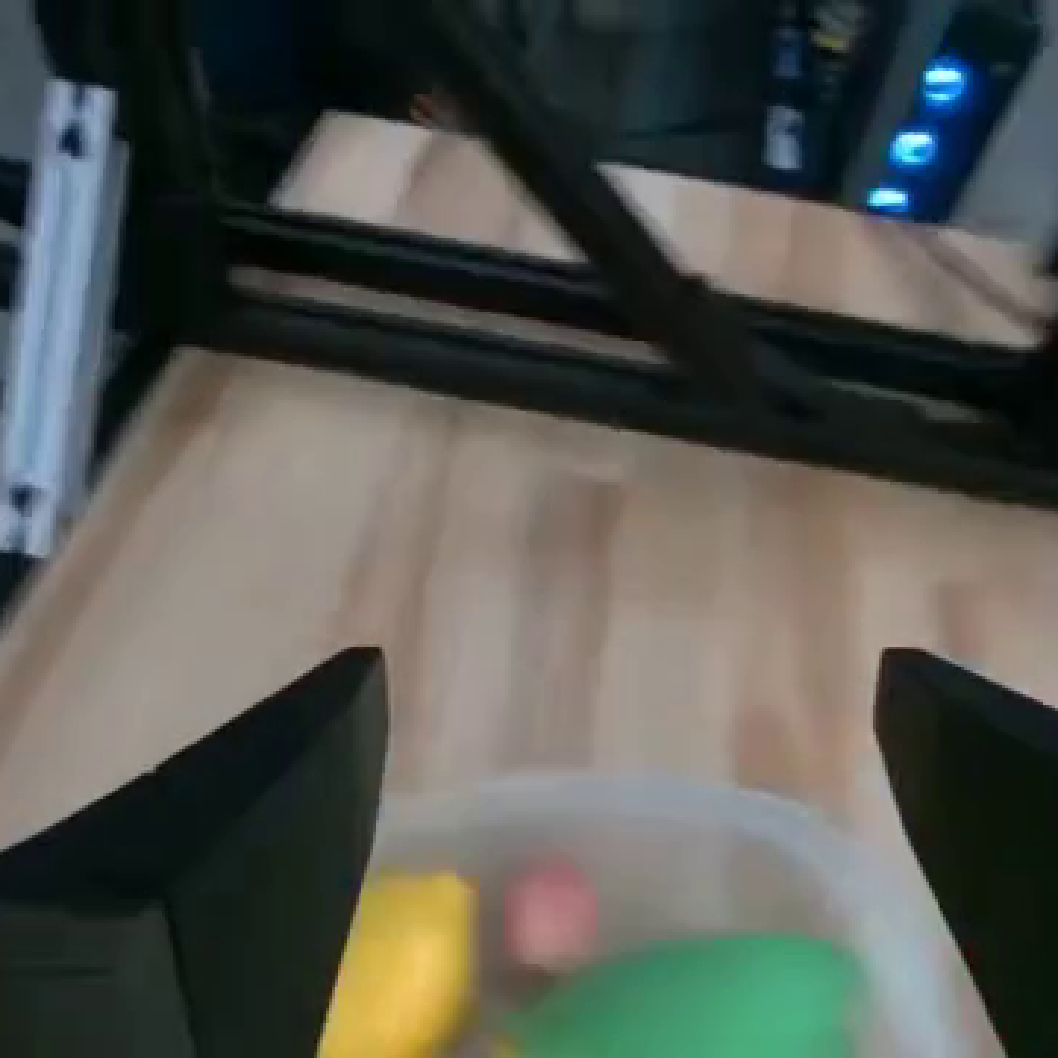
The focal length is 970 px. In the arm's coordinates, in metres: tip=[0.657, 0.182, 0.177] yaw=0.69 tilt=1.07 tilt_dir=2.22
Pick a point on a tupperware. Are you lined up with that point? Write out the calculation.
Tupperware: pixel (603, 789)
Going straight down, the gripper lands at: (572, 1003)
Error right in the image ~ 0.008 m
Error up in the image ~ 0.049 m
Image right, in the arm's axes = (cos(yaw), sin(yaw)) = (cos(0.69), sin(0.69)) = (0.771, 0.637)
Image up, in the arm's axes = (-sin(yaw), cos(yaw)) = (-0.637, 0.771)
Move = error right * image right + error up * image up = 0.008 * (0.771, 0.637) + 0.049 * (-0.637, 0.771) = (-0.025, 0.043) m
Target = tip + move = (0.657, 0.182) + (-0.025, 0.043) = (0.632, 0.225) m
Distance to move = sqrt((-0.025)**2 + 0.043**2) = 0.050 m
Lined up (within 0.02 m)? 0.050 >= 0.02, so no
